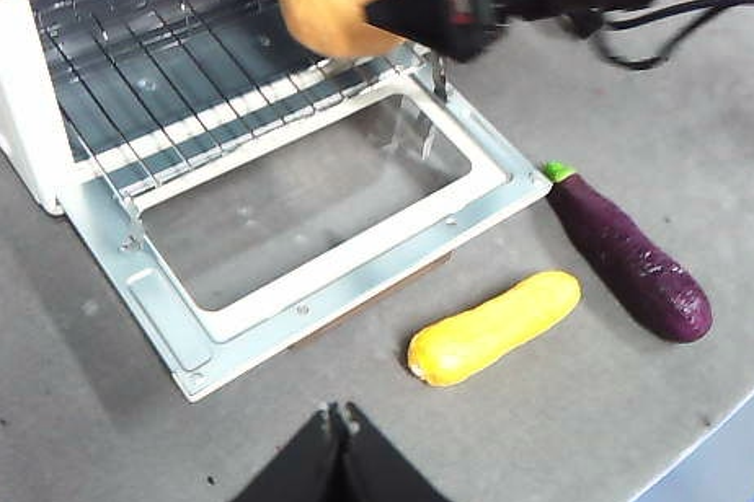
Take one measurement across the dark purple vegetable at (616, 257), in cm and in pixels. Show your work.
True span ~ 4.0 cm
Edges: (599, 275), (642, 233)
Apparent span = sqrt((642 - 599)**2 + (275 - 233)**2) = 60 px
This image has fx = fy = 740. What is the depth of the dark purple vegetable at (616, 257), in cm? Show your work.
Depth = focal length * true span / apparent span = 740 * 4.0 / 60 = 49.3 cm
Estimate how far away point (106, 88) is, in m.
0.54
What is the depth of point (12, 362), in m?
0.45
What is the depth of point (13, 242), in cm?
48.9
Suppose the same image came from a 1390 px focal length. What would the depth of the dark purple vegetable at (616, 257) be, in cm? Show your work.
Depth = focal length * true span / apparent span = 1390 * 4.0 / 60 = 92.7 cm
